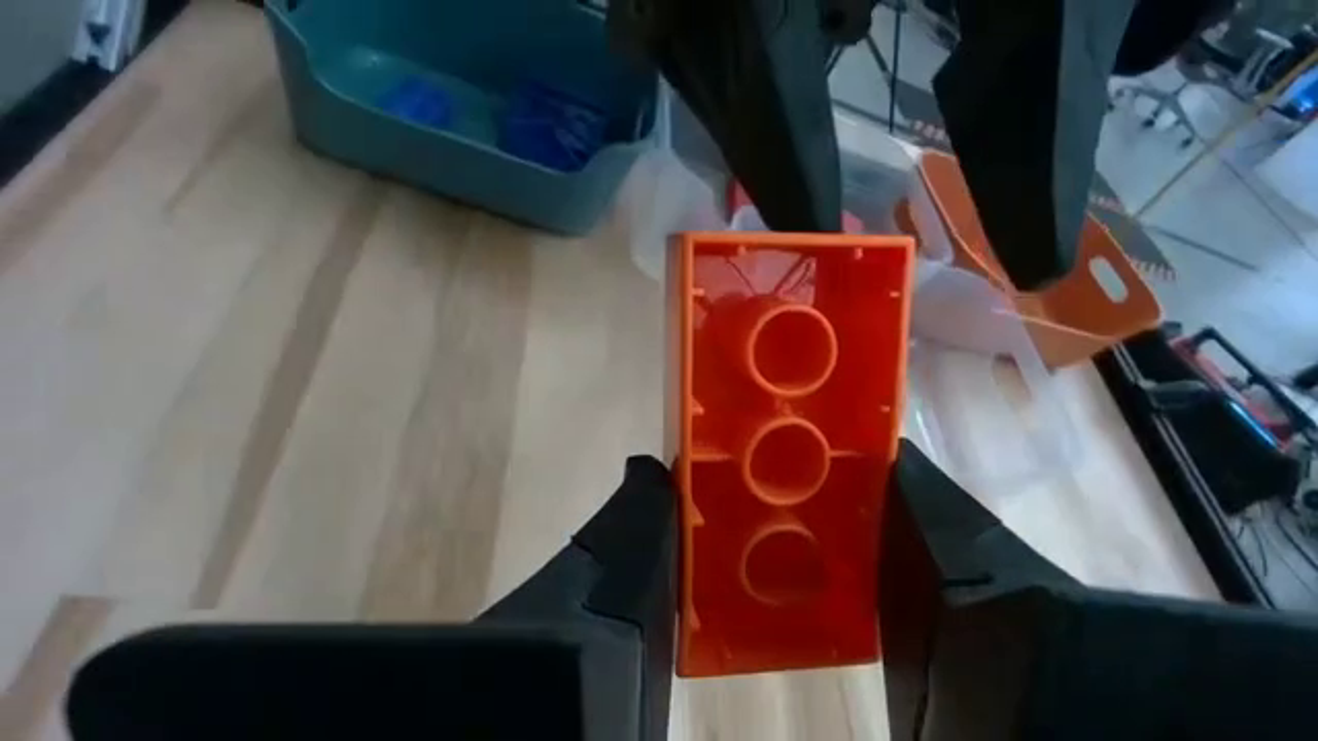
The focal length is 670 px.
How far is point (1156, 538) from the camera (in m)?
0.462
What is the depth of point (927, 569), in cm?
7.1
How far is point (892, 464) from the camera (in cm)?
9.0
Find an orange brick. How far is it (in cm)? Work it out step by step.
Location: (783, 478)
Endpoints: (791, 235), (791, 669)
Size in the image = 669 - 235 = 434 px
True size ≈ 6.0 cm
Distance = focal length · true size / size in the image = 670 · 6.0 / 434 = 9.3 cm
